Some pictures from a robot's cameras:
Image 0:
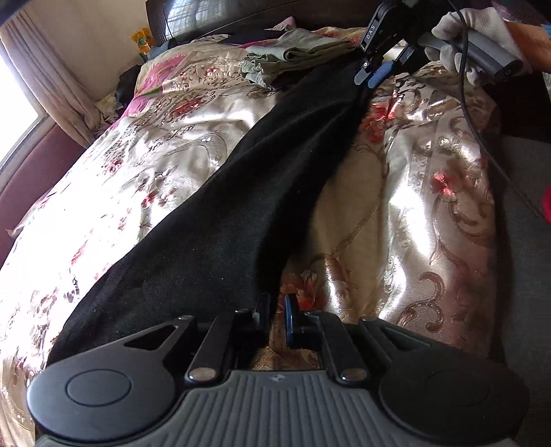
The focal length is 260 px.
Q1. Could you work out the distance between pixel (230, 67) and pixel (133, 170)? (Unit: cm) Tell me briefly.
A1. Roughly 42.9cm in a straight line.

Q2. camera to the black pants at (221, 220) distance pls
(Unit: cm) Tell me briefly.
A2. 23.7cm.

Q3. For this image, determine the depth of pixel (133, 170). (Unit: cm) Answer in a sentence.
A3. I'd estimate 49.3cm.

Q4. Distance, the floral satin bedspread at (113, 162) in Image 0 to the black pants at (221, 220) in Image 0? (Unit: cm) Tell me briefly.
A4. Looks like 57.8cm.

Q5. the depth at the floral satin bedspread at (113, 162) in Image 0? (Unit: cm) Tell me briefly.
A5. 59.5cm from the camera.

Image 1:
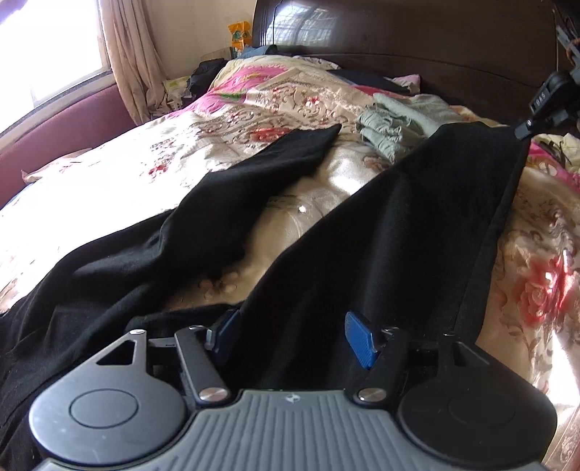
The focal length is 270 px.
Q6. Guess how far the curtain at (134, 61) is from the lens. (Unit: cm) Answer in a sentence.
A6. It's roughly 133.3cm from the lens.

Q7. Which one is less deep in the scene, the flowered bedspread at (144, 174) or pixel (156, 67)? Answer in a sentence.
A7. The flowered bedspread at (144, 174) is the nearer one.

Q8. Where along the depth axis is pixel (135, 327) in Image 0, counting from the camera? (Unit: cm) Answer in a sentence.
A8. Its depth is about 19.4cm.

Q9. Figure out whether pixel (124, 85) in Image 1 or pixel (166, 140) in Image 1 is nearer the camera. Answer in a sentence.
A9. Pixel (166, 140) in Image 1 is in front.

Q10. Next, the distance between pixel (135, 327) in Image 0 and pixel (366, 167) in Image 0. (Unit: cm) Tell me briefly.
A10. roughly 27.7cm

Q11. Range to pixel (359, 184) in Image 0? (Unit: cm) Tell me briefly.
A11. About 24.4cm from the camera.

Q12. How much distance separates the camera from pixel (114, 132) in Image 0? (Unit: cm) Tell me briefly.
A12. About 82.1cm from the camera.

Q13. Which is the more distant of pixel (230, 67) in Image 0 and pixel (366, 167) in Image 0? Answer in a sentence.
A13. The more distant is pixel (230, 67) in Image 0.

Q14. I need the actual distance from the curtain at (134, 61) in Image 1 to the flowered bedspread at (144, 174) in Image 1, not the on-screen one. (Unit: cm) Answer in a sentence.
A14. They're about 169.4cm apart.

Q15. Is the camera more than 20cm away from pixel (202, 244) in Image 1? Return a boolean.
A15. true

